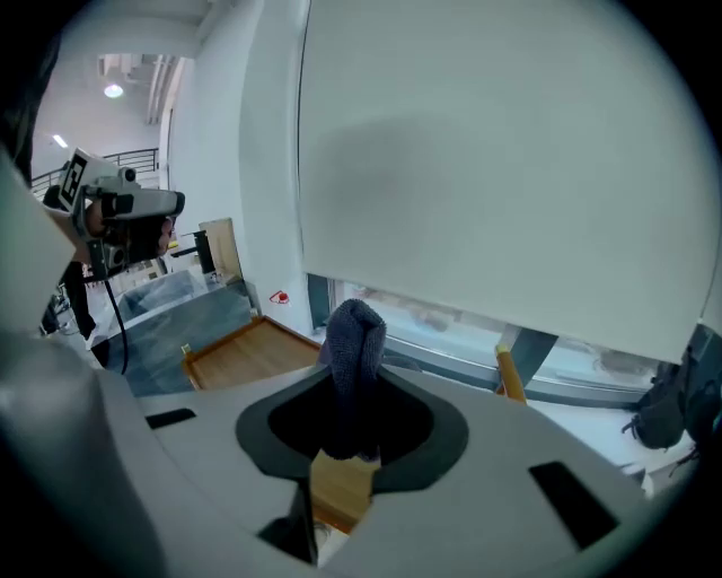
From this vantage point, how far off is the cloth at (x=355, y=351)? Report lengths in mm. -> Approx. 87 mm
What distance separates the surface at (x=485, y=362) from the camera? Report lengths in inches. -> Approx. 23.3 in
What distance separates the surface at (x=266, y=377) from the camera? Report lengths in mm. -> Approx. 334 mm
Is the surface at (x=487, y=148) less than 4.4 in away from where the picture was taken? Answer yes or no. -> No
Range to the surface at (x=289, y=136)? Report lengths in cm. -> Approx. 49.1 cm
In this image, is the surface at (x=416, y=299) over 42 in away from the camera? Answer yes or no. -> No
